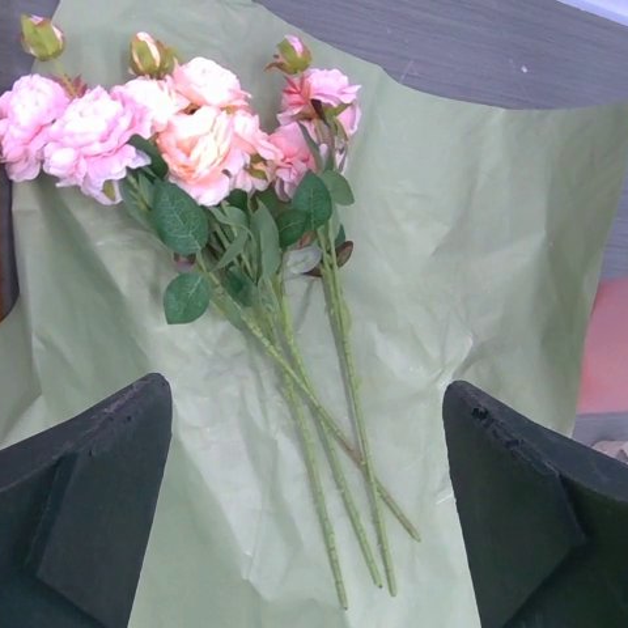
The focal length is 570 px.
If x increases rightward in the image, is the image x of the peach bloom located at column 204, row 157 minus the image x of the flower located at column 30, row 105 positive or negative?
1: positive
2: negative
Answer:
1
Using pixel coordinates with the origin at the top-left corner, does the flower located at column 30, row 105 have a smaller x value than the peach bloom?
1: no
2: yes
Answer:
2
